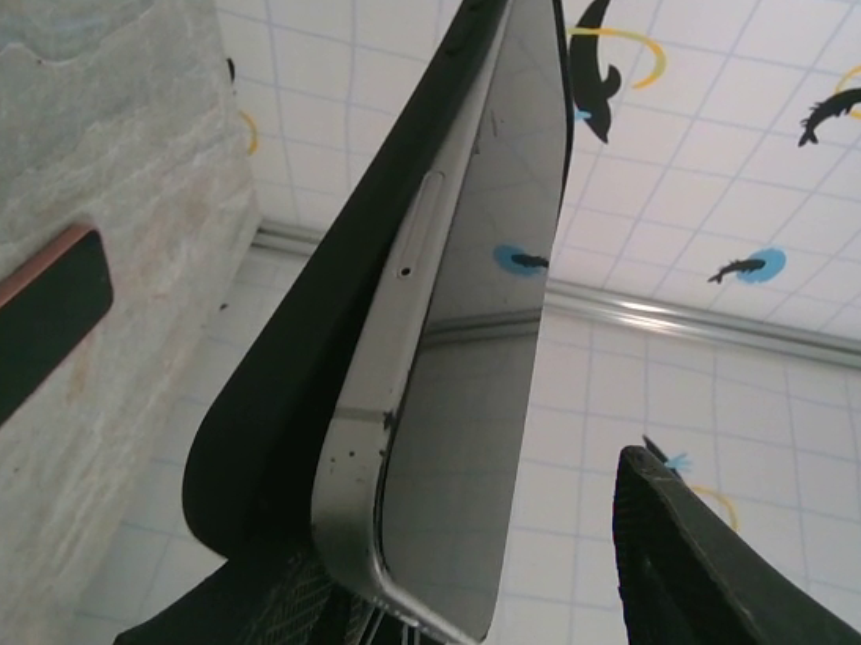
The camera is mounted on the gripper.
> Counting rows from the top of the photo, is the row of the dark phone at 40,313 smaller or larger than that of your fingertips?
The row number is smaller for the dark phone at 40,313.
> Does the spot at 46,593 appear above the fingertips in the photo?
No.
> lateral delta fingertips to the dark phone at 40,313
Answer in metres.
Just about 0.268 m to the left.
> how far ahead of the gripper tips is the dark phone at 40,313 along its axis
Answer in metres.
The dark phone at 40,313: 0.241 m.
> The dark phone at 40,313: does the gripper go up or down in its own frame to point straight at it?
It's down.
